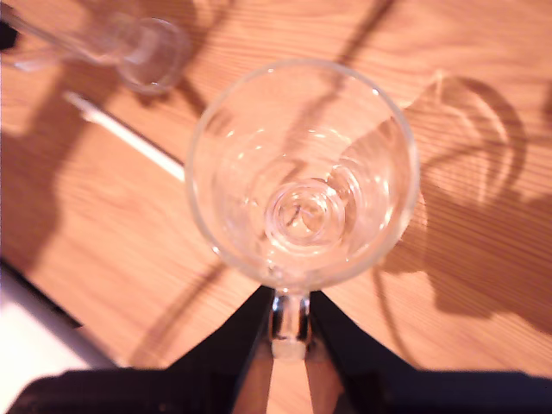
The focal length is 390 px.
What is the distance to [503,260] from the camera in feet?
0.663

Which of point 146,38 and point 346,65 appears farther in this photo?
point 146,38

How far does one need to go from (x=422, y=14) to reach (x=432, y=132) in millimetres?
64

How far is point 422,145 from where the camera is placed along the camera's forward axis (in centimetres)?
21.5

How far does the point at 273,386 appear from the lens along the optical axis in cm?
25.1

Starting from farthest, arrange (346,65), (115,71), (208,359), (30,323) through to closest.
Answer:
(30,323) > (115,71) > (346,65) > (208,359)

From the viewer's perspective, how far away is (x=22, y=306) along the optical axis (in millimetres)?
337

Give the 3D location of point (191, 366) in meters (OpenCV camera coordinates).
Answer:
(-0.018, 0.032, 0.079)

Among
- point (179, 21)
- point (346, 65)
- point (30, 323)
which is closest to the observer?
point (346, 65)

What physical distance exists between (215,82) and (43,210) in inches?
7.23

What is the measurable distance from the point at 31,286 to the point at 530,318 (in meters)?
0.362

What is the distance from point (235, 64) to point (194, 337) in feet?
0.611

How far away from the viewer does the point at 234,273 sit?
10.20 inches

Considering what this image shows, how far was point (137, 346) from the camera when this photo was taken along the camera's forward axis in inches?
11.44

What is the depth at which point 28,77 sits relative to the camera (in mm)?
323

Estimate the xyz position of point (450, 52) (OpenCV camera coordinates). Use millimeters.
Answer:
(90, -82, 209)

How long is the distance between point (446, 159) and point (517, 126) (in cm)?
3.6

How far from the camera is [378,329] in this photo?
22.6cm

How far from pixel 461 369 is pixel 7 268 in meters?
0.360

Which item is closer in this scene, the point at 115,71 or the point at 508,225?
the point at 508,225

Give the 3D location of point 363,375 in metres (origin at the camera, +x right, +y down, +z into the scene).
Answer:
(0.014, 0.028, 0.065)

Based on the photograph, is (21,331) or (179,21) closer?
(179,21)

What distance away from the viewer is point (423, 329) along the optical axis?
21.7cm
